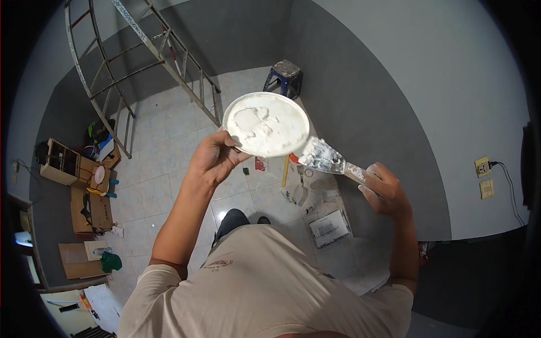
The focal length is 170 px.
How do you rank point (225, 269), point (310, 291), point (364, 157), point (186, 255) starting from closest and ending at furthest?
point (310, 291) → point (225, 269) → point (186, 255) → point (364, 157)

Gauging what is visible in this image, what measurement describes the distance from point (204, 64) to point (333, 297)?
87.43 inches

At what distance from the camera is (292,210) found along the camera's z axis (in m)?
1.508

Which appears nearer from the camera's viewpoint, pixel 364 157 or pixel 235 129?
pixel 235 129

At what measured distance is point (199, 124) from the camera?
5.760 feet

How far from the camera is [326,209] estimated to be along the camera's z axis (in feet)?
5.177

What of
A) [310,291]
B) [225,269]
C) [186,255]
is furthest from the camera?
[186,255]

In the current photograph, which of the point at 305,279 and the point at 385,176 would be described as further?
the point at 385,176

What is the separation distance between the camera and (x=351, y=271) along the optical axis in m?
1.392

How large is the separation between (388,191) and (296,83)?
1.742m

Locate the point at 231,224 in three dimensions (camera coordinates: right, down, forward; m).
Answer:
(-0.190, 0.285, 0.803)

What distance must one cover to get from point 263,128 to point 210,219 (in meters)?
1.396

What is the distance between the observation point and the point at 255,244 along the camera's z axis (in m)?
0.357

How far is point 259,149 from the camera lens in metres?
0.329

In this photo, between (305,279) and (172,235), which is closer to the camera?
(305,279)

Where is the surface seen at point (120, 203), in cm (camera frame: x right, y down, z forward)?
(-173.4, 42.9, 139.5)

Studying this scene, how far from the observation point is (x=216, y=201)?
1521mm

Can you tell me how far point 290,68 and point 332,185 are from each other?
1247 millimetres

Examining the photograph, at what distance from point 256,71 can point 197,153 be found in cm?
200.4

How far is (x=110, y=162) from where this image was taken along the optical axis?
135.6 cm

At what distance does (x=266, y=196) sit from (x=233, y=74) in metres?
1.532

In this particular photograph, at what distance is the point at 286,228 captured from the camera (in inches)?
56.70

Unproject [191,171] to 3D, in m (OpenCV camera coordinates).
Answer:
(-0.142, 0.010, 0.289)
